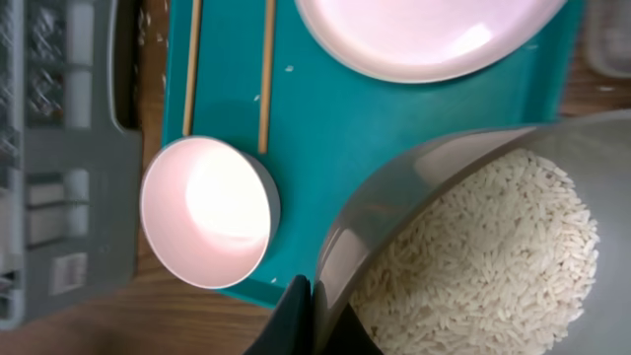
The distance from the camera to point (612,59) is 7.9 inches.
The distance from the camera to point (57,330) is 15.5 inches.
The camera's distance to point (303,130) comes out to 10.6 inches.
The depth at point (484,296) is 4.5 inches.
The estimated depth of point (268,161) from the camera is 11.0 inches.
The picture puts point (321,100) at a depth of 10.3 inches.
